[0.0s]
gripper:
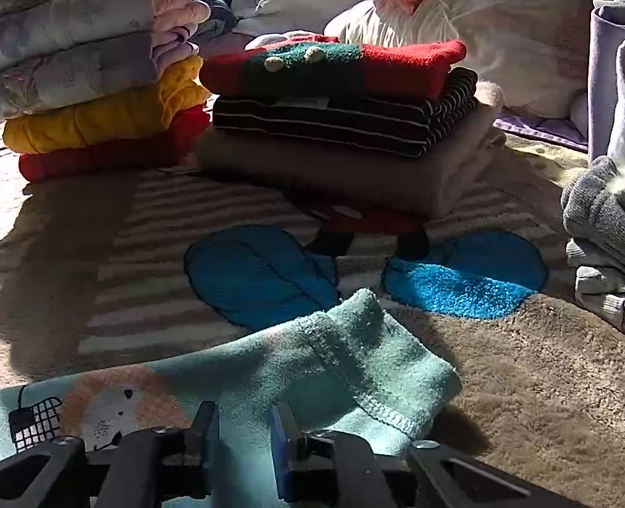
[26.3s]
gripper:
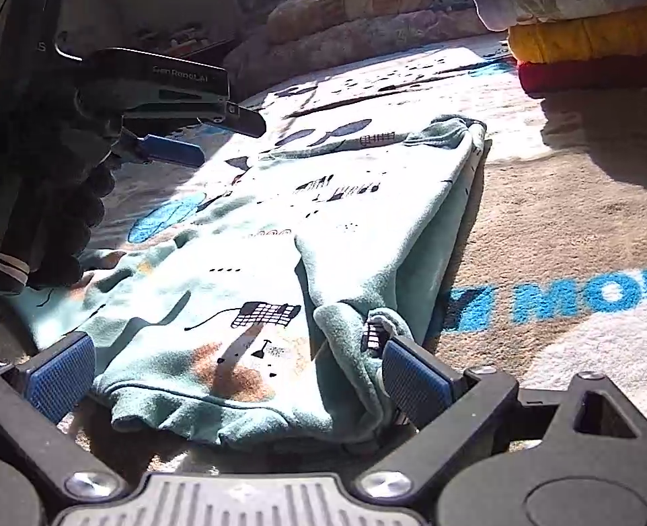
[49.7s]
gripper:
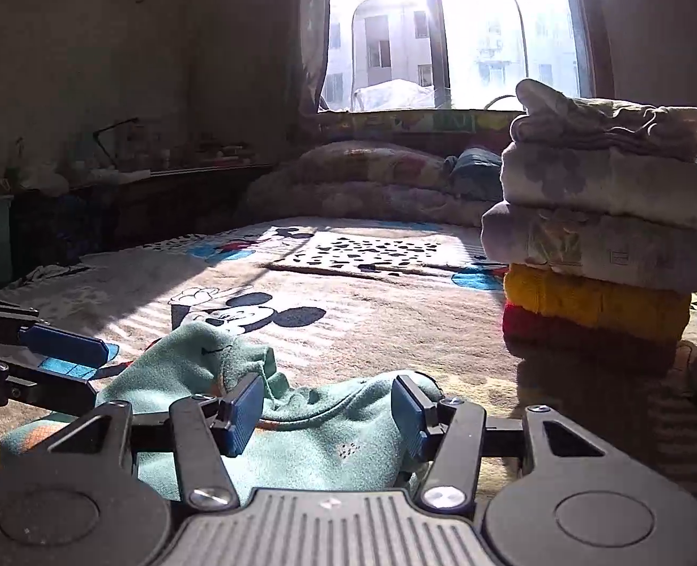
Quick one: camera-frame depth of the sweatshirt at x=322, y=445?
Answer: ~16.7cm.
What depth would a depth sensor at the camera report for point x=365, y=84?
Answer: ~170.5cm.
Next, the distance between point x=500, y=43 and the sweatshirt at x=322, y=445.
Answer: ~180.2cm.
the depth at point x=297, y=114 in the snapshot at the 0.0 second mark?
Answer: ~33.4cm.
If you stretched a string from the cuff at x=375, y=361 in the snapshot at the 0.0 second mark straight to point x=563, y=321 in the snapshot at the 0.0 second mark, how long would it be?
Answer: ~10.9cm.
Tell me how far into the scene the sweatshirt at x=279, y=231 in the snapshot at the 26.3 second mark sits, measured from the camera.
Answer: ~38.0cm.
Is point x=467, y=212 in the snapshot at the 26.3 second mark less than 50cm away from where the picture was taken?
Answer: Yes.
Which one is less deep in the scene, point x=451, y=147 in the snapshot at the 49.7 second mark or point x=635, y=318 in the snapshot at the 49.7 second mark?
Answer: Point x=635, y=318 in the snapshot at the 49.7 second mark.
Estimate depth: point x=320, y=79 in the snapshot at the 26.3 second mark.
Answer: ~125.7cm.
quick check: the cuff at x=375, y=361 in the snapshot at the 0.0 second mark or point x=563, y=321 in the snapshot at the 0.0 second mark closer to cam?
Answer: The cuff at x=375, y=361 in the snapshot at the 0.0 second mark.
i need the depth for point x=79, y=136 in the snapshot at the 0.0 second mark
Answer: ~40.2cm.
